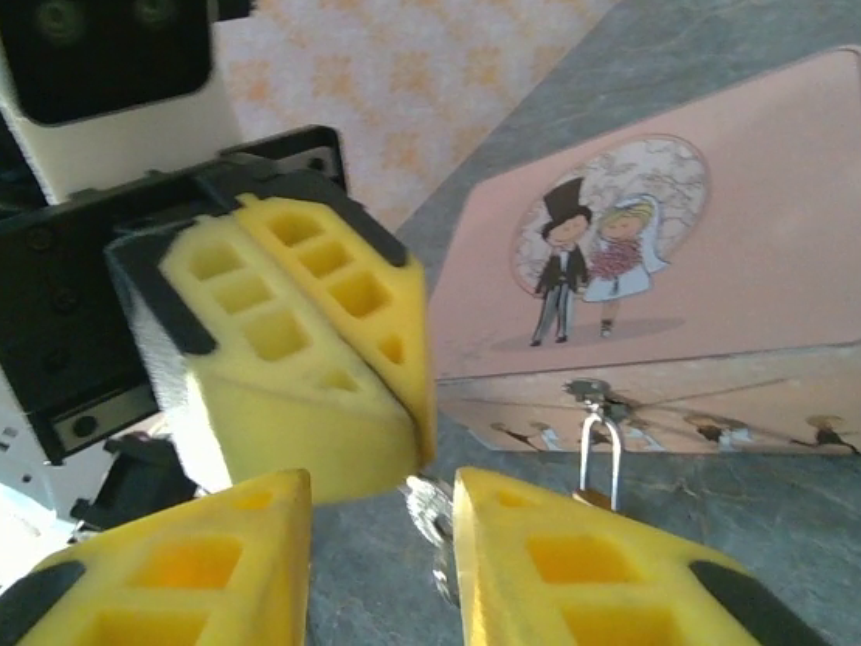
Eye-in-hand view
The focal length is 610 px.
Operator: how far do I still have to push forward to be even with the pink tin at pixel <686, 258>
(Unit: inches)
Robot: around 7.3in
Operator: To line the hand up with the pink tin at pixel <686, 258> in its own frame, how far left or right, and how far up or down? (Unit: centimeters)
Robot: 14.1cm right / 4.6cm down
